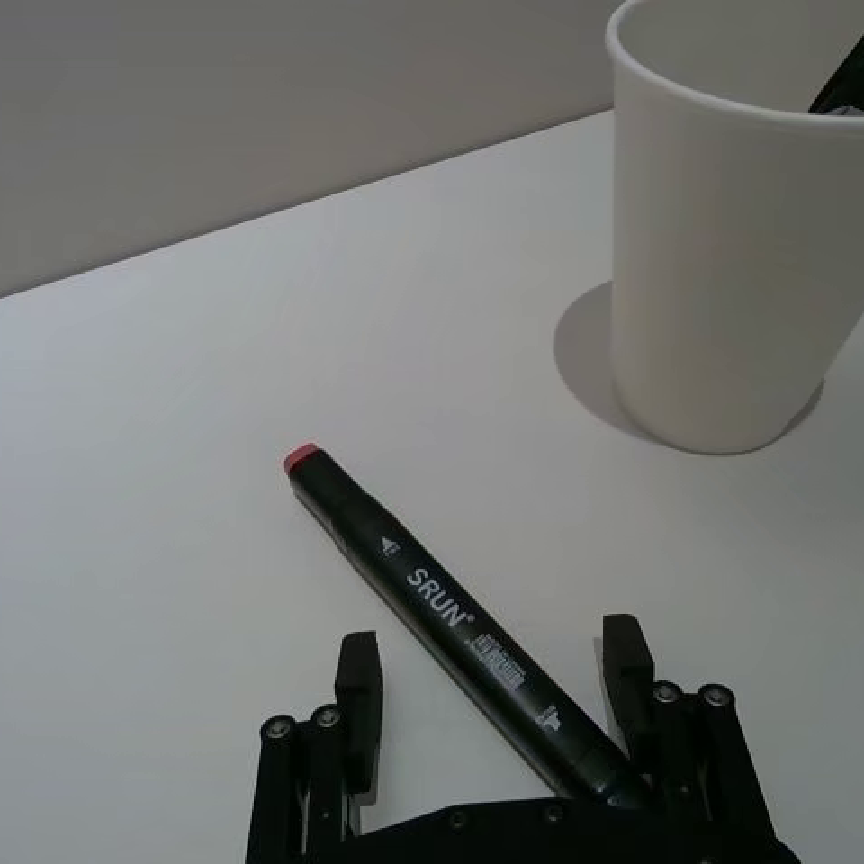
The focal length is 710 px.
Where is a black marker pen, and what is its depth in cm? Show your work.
Position in the image: (443, 621)
Edge pixels: (436, 658), (485, 610)
Span in the image = sqrt((485 - 436)^2 + (658 - 610)^2) = 69 px
Real span ≈ 1.7 cm
Depth = focal length * real span / span in the image = 710 * 1.7 / 69 = 17.5 cm
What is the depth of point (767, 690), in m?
0.176
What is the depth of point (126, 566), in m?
0.209
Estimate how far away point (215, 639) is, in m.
0.192
